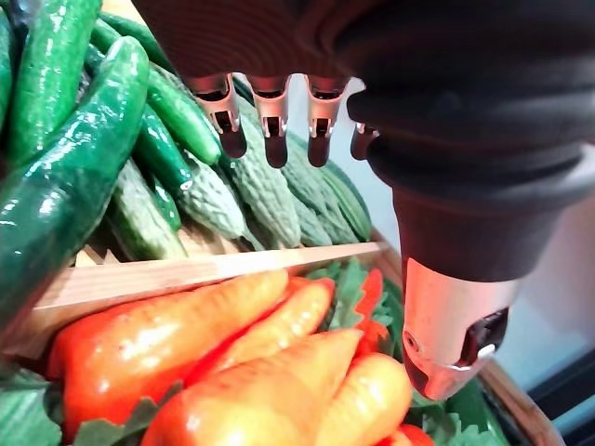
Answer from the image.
Pixel <231, 70> is at a depth of 84 mm.
Between pixel <459, 266> and pixel <24, 397>, the distance is 147 mm.
Along the camera's viewing axis, pixel <24, 397> is 94 mm out.
The camera is separated from pixel <310, 55> by 73 mm.
Relative to the camera, pixel <520, 283> sits at a depth of 78 mm.
